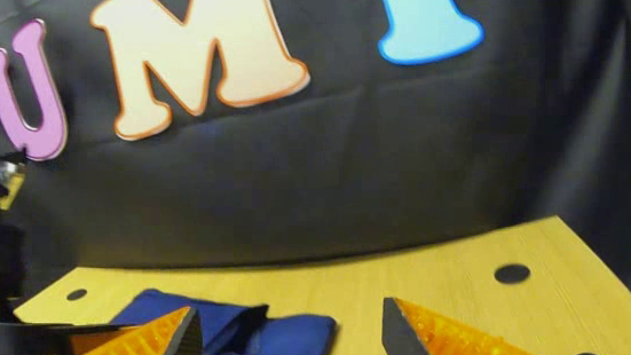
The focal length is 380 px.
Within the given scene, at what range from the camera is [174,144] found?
0.613 m

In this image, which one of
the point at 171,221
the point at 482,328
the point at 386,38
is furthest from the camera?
the point at 171,221

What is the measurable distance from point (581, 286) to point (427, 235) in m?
0.297

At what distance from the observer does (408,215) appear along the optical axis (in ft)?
2.002

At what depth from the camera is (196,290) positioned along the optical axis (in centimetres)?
64.8

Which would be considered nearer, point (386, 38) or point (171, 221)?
point (386, 38)

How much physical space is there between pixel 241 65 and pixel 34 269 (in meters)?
0.914

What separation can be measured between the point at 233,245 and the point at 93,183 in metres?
0.333

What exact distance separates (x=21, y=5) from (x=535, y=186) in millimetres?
1173

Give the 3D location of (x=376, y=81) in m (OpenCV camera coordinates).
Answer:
(0.095, -0.164, 0.537)

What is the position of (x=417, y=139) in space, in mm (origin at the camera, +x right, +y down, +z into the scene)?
(161, -66, 556)

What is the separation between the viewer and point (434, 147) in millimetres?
557

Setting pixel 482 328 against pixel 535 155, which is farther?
pixel 535 155

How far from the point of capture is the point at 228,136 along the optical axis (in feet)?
1.956

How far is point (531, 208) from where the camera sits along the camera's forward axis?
58.3 centimetres

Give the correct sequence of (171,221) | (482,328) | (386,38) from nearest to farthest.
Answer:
(482,328) → (386,38) → (171,221)

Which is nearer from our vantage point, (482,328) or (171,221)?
(482,328)

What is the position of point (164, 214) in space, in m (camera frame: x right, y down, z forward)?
(-0.295, 0.087, 0.673)

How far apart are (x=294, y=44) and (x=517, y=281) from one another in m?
0.528

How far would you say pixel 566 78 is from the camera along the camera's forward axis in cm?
49.1

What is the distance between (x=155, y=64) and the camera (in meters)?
0.574

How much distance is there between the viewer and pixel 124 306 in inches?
24.34

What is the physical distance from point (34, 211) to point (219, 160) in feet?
1.884
